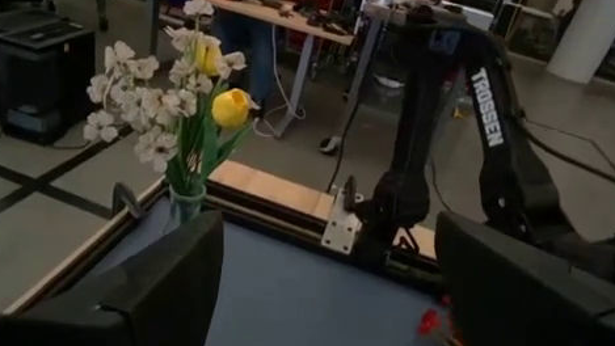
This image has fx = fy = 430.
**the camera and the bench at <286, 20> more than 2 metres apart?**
yep

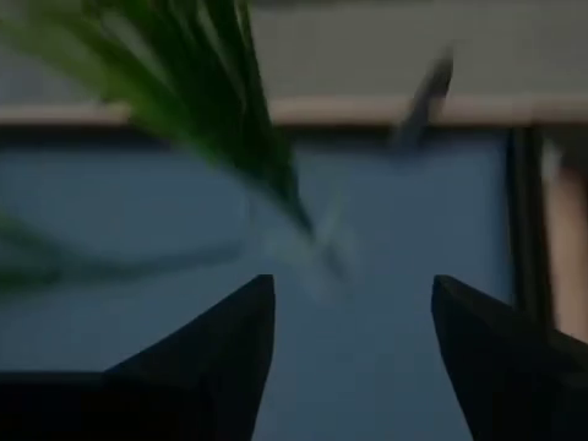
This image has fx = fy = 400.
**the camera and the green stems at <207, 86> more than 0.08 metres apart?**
yep

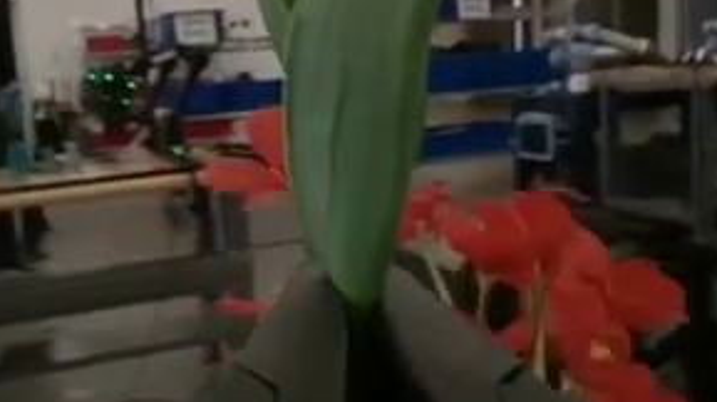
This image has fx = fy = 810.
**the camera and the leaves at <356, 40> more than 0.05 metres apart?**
yep

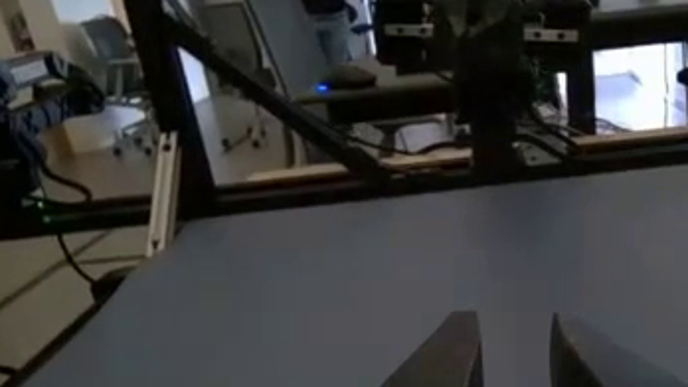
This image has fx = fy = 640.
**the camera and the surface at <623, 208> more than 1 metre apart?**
nope

